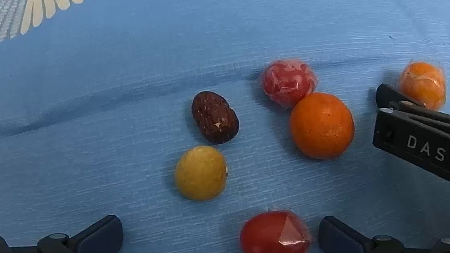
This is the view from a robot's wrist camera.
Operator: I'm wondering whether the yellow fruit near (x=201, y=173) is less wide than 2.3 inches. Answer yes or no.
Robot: yes
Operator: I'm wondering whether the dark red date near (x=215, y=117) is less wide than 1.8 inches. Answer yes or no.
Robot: yes
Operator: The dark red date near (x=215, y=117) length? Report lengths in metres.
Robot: 0.033 metres
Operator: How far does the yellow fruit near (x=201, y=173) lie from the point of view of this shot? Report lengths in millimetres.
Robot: 144 millimetres
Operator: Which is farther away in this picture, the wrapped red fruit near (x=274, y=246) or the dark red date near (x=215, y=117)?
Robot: the dark red date
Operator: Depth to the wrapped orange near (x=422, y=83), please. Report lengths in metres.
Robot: 0.170 metres
